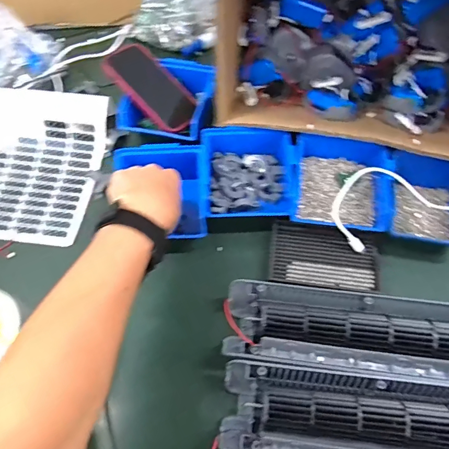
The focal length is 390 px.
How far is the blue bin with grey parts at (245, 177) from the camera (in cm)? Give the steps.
Edge pixels: (201, 143), (291, 143)
Real size ≈ 12.4 cm
Size in the image = 291 - 201 = 90 px
Distance from the camera = focal length × real size / size in the image = 390 × 12.4 / 90 = 53.7 cm
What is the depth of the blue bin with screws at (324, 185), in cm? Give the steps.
Edge pixels: (296, 166), (394, 166)
Real size ≈ 13.0 cm
Size in the image = 394 - 296 = 98 px
Distance from the camera = focal length × real size / size in the image = 390 × 13.0 / 98 = 51.7 cm
